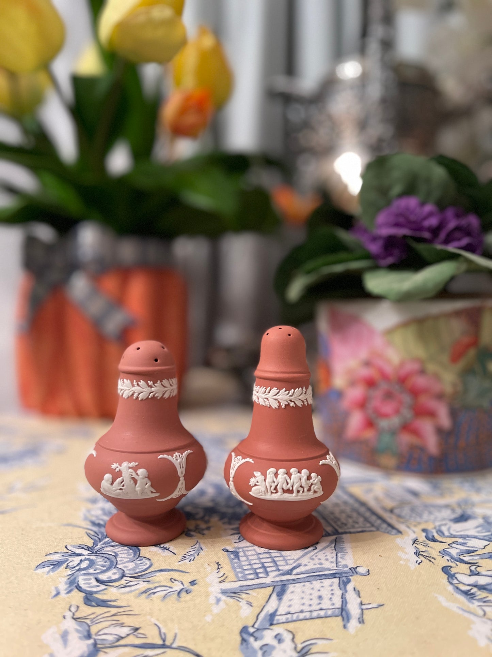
To fit around the terracotta pepper shaker at pixel (281, 452), the fingers should spread 54 millimetres.
Measured along its longest side, the larger of the shaker pedestal foot at pixel (281, 532) and the terracotta pepper shaker at pixel (281, 452) is the terracotta pepper shaker.
